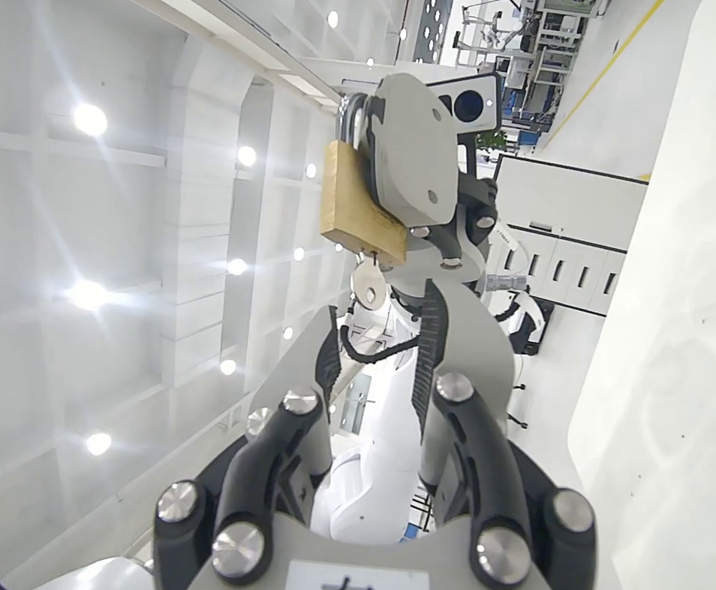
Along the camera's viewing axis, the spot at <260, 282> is 15.4 ft out.
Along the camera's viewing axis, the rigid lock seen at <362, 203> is 0.4 ft out.
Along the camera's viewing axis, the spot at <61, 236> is 9.1 ft out.
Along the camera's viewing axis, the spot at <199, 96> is 11.1 ft out.
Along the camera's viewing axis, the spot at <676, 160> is 1.3 ft out.
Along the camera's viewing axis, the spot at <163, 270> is 11.9 ft out.
